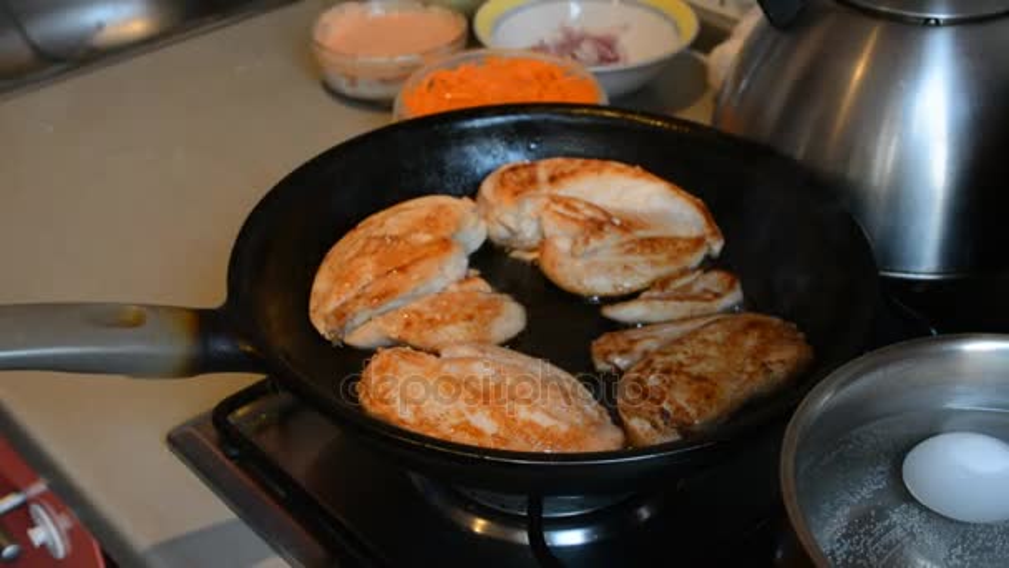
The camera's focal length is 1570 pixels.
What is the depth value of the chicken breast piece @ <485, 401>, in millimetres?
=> 745 millimetres from the camera.
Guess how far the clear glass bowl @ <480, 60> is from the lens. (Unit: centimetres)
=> It's 103 centimetres away.
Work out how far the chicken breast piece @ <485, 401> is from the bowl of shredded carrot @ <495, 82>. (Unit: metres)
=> Roughly 0.31 metres in a straight line.
